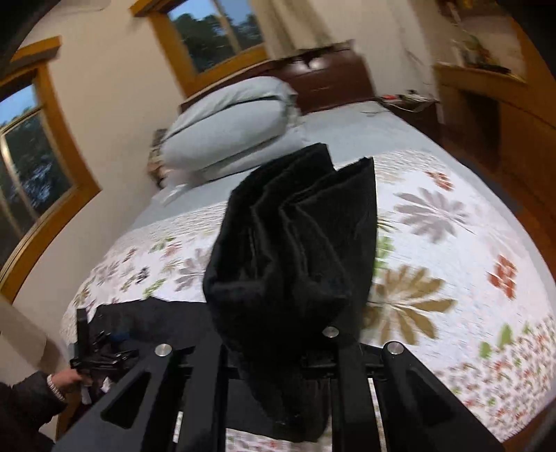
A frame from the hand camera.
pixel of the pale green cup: Not in this picture
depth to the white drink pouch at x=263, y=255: Not found
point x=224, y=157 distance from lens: 39.5 inches
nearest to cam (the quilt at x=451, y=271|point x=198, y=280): The quilt at x=451, y=271
